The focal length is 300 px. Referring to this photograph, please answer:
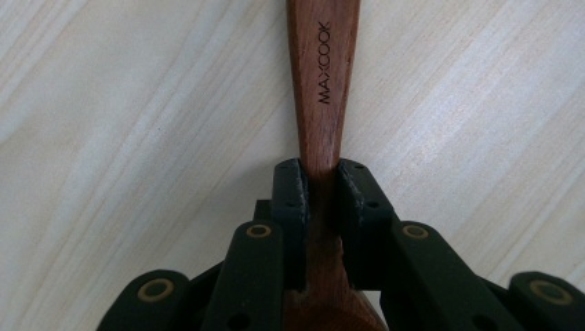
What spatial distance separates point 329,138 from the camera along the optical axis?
8.7 cm

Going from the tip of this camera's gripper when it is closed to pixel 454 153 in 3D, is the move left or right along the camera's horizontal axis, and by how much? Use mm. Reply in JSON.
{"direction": "right", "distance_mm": 51}

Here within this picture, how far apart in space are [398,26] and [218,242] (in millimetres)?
102

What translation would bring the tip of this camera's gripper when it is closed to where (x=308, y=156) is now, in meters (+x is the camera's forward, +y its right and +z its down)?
(-0.025, -0.005, -0.010)

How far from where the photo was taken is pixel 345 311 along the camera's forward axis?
89mm

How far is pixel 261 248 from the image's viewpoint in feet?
0.20

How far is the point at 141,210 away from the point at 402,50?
4.41 inches

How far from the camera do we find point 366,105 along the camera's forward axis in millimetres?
108

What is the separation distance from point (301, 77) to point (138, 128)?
0.06 m

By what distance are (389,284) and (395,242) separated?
1.2 centimetres

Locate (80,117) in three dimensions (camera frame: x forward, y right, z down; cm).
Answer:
(10.8, -7.7, -1.7)

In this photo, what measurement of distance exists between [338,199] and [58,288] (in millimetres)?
113

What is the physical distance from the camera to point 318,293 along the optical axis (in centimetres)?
9.0

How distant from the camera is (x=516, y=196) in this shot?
113mm

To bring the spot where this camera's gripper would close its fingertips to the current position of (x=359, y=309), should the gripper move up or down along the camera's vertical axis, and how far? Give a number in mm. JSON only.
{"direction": "down", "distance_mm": 36}

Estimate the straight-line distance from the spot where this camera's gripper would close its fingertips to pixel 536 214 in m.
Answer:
0.08

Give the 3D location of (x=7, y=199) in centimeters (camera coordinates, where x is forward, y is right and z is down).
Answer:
(11.1, -10.6, 1.2)

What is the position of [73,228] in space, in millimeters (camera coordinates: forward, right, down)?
(112, -83, 24)

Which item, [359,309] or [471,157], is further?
[471,157]

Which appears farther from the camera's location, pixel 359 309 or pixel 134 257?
pixel 134 257

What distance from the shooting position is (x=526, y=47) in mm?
107

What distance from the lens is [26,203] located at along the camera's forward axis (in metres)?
0.11

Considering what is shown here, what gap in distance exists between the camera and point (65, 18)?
0.340 ft
